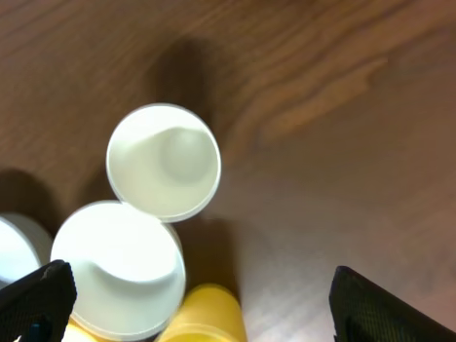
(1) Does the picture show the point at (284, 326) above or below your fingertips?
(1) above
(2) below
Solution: 2
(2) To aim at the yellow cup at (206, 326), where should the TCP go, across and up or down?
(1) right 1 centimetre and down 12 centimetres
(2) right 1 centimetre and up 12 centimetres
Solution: 1
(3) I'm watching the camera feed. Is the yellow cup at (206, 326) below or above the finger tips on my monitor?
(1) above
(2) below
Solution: 2
